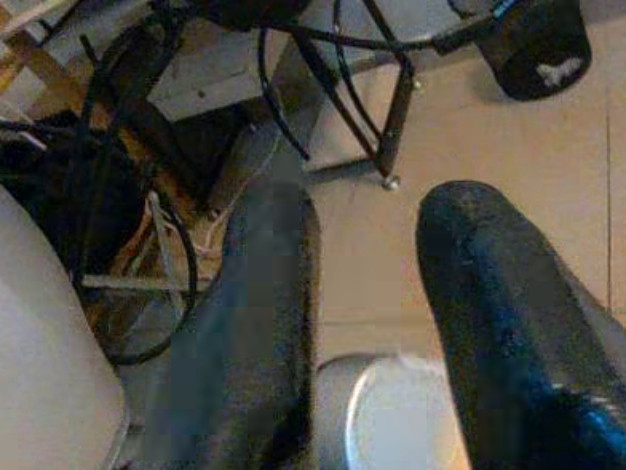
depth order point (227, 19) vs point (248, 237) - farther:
Point (227, 19)
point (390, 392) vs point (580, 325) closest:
Point (580, 325)
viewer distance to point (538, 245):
78 mm
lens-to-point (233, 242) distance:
83 mm
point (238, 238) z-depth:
82 mm
